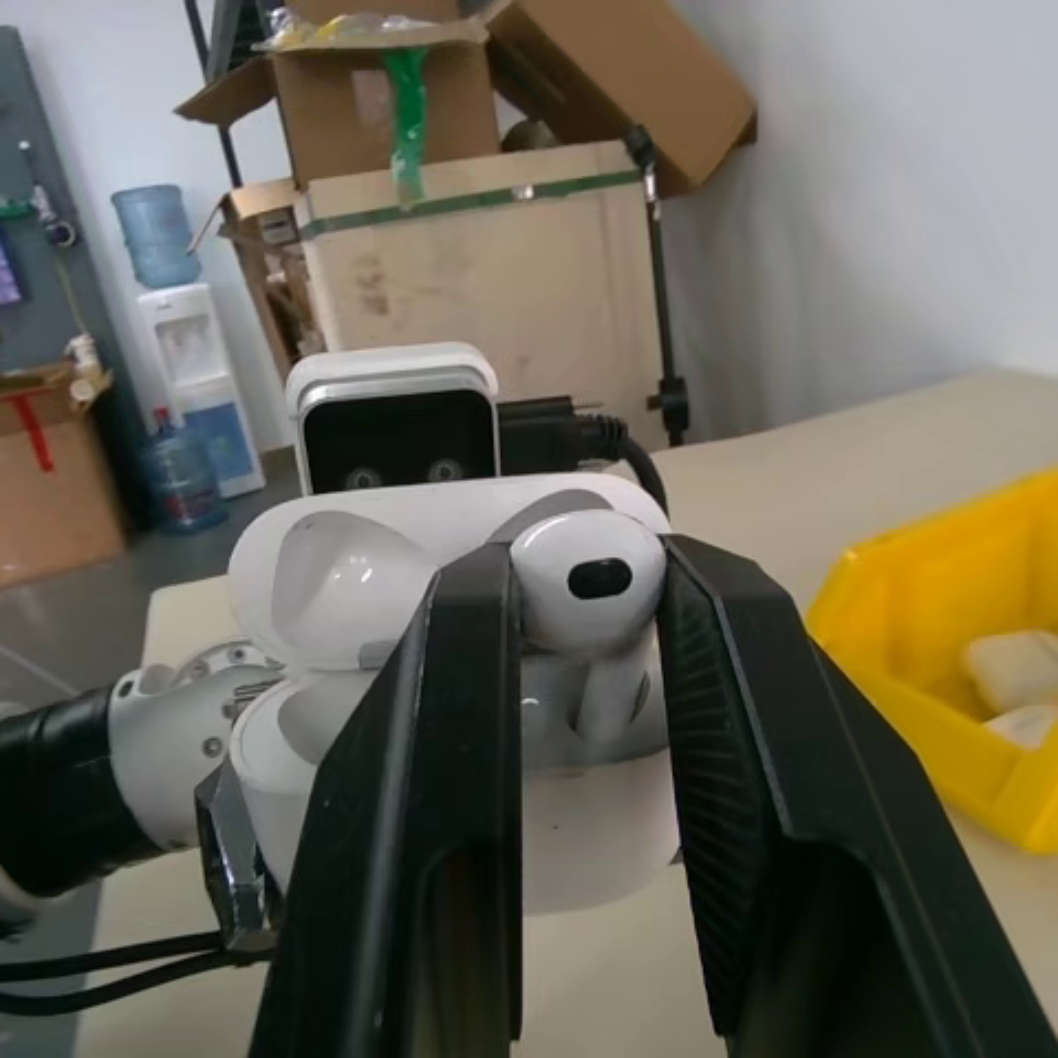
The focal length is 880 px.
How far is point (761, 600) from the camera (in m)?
0.08
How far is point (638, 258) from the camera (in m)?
1.10
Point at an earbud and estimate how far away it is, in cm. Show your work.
Pixel: (585, 594)
Opposite edges: (579, 513), (620, 732)
Size in the image = sqrt((620 - 579)^2 + (732 - 513)^2) = 223 px
True size: about 2.6 cm
Distance from the camera = focal length * true size / size in the image = 880 * 2.6 / 223 = 10.3 cm
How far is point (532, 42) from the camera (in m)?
1.01
